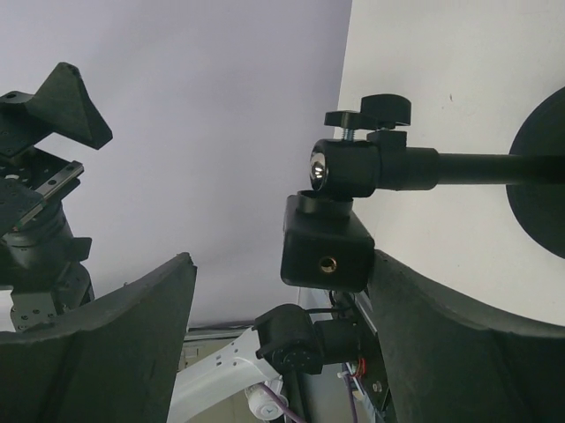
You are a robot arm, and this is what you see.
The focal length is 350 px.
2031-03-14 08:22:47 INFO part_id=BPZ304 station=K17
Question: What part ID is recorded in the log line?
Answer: The part ID recorded is BPZ304.

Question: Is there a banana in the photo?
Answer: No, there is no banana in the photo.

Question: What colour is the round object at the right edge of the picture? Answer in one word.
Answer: Black

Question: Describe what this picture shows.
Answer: A black clamp-like fitting with a knob and a rod sits between two dark gripper fingers, with a white robot arm below and pale surfaces behind.

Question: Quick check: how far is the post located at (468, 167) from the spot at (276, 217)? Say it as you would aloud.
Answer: five hundred ninety-eight millimetres

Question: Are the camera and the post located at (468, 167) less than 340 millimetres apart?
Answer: yes

